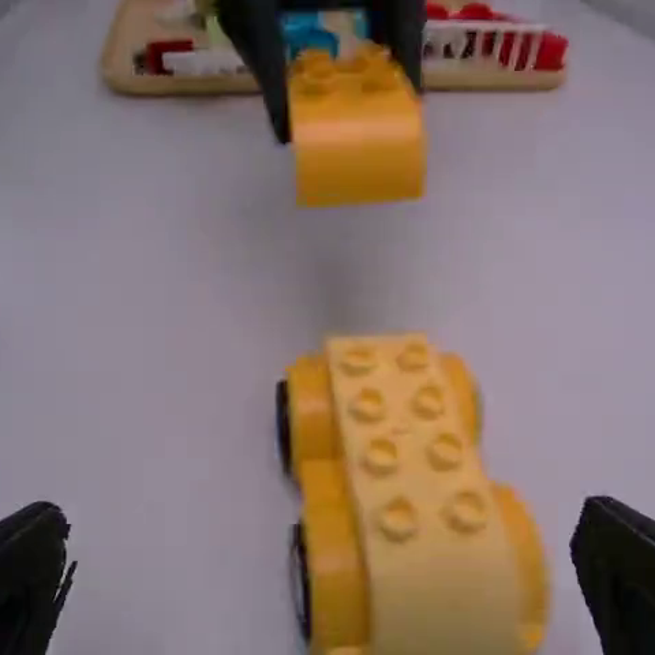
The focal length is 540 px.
Where should a robot be, right or left of the shallow tan tray at (188, 85), to push it away from the side edge of the picture it's nearest? left
A vertical line starts at the photo's centre and slides sideways. To reach a side edge without ever crossing the shallow tan tray at (188, 85), which way should it slide, right or left? right
Suppose the lens faces south horizontally: is the paler studded block at (444, 591) more to the west or east of the image centre? west
